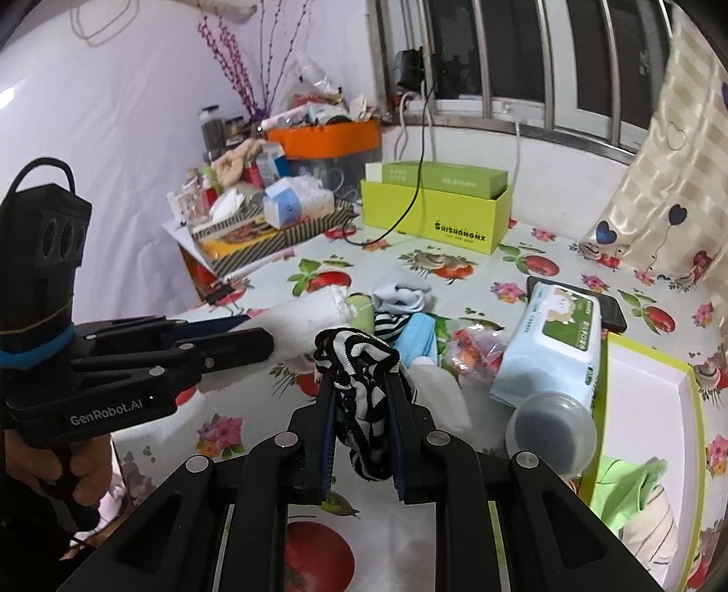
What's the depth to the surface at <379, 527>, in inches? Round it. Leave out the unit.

6

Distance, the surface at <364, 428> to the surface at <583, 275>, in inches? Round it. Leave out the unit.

18

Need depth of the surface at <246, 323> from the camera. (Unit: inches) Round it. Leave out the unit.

6

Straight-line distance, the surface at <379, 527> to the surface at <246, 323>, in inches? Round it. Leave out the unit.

6

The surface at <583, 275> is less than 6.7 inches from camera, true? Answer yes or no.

no

